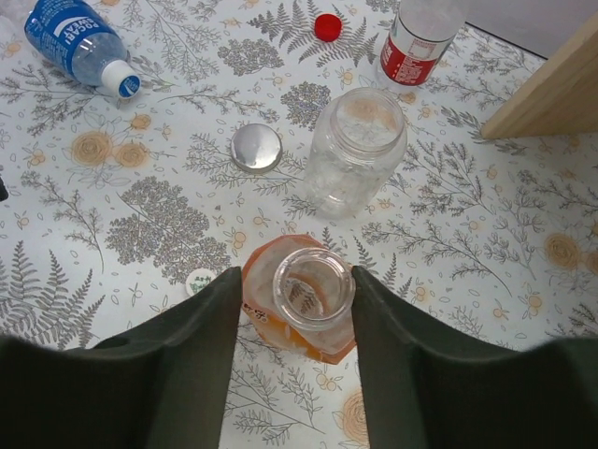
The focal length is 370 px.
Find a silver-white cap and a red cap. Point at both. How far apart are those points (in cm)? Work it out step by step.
Silver-white cap: pixel (256, 145), depth ≈ 37.3 cm
Red cap: pixel (329, 25), depth ≈ 42.8 cm
Difference across the image ≈ 17.3 cm
Depth difference = 42.8 - 37.3 = 5.5 cm
Distance = √(difference across the image² + depth difference²) = √(17.3² + 5.5²) = 18.2 cm
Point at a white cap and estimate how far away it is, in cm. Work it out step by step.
Position in the image: (121, 79)
Opposite edges: (110, 91), (132, 68)
Apparent size = √((132 - 110)² + (91 - 68)²) = 32 px
Actual size ≈ 3.1 cm
Distance from the camera = focal length · actual size / apparent size = 370 · 3.1 / 32 = 35.8 cm
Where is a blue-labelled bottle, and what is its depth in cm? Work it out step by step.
Position in the image: (65, 30)
Opposite edges: (54, 63), (100, 17)
Apparent size = √((100 - 54)² + (63 - 17)²) = 65 px
Actual size ≈ 6.3 cm
Distance from the camera = focal length · actual size / apparent size = 370 · 6.3 / 65 = 35.9 cm
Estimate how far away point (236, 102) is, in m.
0.399
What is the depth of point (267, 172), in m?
0.378
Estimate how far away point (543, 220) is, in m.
0.387
